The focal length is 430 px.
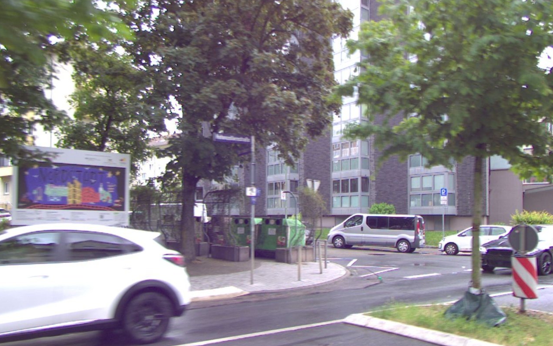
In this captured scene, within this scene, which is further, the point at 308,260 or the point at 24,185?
the point at 308,260

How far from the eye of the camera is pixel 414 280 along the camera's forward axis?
10.8m

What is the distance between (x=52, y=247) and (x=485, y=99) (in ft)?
18.4

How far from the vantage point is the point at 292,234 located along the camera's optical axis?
1670 centimetres

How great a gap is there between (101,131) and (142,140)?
1860 millimetres

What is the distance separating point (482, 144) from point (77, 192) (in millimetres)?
9919

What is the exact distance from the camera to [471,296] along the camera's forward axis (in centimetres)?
578

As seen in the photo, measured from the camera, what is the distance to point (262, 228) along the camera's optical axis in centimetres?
1676

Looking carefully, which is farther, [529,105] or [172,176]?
[172,176]

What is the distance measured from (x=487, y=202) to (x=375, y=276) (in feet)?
76.3

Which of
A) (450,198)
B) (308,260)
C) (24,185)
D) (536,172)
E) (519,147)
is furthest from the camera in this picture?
(450,198)

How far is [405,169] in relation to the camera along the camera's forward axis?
102 feet

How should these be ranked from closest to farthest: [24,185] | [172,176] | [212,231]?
[24,185], [172,176], [212,231]

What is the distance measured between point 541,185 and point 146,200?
103 ft

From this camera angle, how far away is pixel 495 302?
6908 mm

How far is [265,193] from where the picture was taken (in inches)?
1426

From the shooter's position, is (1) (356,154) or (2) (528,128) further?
(1) (356,154)

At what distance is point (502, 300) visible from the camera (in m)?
6.67

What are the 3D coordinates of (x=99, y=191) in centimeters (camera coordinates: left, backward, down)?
(500, -1189, 51)

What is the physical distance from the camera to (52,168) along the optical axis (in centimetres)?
1125

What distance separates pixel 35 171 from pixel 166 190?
255 inches

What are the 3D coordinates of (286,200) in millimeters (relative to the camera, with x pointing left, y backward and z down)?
(-757, -34051, 2095)

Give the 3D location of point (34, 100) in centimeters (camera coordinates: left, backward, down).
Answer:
(511, -899, -147)
